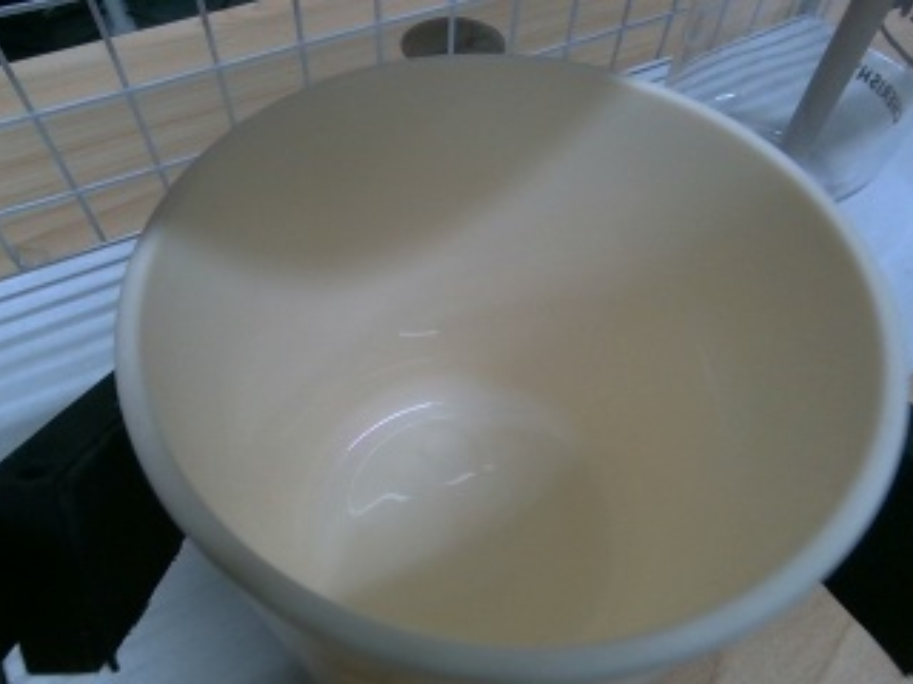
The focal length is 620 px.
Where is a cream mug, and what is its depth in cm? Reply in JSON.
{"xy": [514, 374], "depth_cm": 13.5}
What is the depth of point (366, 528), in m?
0.120
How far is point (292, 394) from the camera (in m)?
0.112
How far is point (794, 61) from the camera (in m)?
0.161
